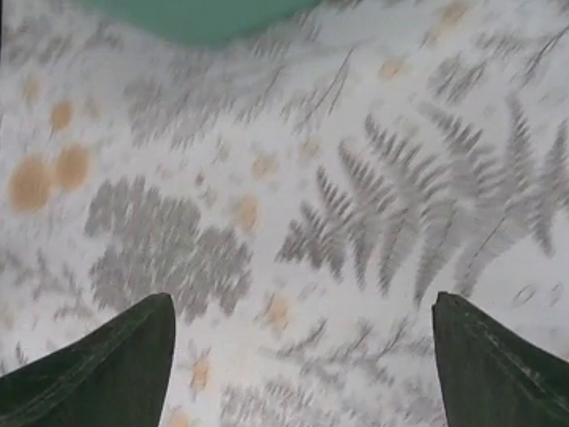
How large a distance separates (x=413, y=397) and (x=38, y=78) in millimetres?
333

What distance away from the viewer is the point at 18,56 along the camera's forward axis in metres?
0.458

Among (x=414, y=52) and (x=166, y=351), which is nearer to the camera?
(x=166, y=351)

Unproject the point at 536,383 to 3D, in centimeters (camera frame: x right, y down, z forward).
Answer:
(3.6, 2.4, 8.7)

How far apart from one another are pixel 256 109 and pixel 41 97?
17.7 cm

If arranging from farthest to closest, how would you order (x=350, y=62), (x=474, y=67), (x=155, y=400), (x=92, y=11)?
1. (x=92, y=11)
2. (x=350, y=62)
3. (x=474, y=67)
4. (x=155, y=400)

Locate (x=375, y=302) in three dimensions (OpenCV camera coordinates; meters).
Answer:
(0.046, 0.045, 0.312)

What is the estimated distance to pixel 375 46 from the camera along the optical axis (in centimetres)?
32.6

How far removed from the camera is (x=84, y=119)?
420 mm

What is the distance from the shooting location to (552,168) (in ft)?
0.914

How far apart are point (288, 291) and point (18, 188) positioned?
0.226 meters

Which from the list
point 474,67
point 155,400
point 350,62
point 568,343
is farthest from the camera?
point 350,62

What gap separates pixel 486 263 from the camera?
0.288 m

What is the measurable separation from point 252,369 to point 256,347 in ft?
0.041

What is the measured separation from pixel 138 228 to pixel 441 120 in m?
0.196

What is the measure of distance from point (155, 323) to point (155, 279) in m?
0.253

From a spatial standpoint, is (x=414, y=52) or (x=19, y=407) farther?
(x=414, y=52)

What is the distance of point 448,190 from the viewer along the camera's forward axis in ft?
0.985

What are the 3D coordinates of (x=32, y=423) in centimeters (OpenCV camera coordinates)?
(-3.1, 2.5, 7.5)

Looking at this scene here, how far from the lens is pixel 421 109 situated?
311mm

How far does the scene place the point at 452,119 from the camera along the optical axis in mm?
303

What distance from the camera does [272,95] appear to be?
352 mm

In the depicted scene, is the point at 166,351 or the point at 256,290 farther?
the point at 256,290
